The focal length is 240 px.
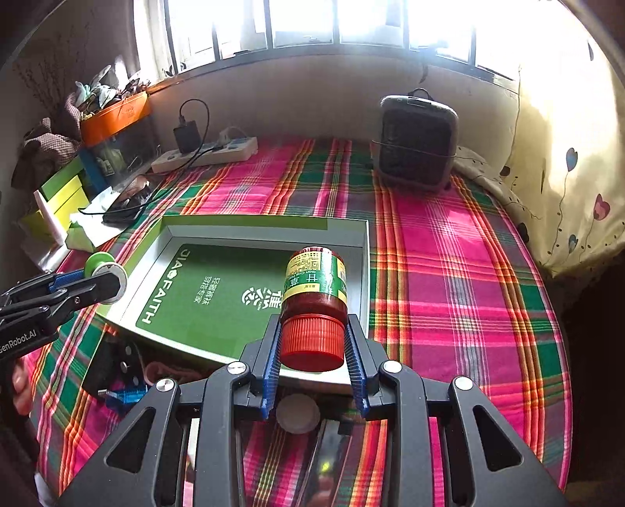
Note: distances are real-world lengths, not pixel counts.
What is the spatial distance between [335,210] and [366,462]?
0.875 ft

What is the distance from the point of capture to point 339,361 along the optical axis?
0.10 meters

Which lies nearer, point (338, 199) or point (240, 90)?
point (338, 199)

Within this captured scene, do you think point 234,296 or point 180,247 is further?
point 180,247

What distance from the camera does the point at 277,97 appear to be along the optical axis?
17.09 inches

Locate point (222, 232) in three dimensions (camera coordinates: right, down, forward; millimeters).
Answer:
(-99, -33, 257)

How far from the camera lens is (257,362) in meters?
0.08

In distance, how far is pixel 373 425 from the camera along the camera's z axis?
0.435 feet

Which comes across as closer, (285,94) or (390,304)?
(390,304)

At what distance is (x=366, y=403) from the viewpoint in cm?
6.8

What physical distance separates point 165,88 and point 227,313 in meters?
0.66

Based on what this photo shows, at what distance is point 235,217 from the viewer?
24.1 cm

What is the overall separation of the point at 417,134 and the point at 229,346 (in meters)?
0.33

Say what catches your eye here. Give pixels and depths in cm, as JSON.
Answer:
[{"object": "plaid cloth", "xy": [449, 273], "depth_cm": 21.7}, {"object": "red-capped jar", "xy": [314, 300], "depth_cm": 10.1}]

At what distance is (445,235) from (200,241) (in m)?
0.29

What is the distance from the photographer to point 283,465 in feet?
0.38

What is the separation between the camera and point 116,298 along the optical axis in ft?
0.44

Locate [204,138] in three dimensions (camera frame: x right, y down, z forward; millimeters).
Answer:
(-279, -325, 530)
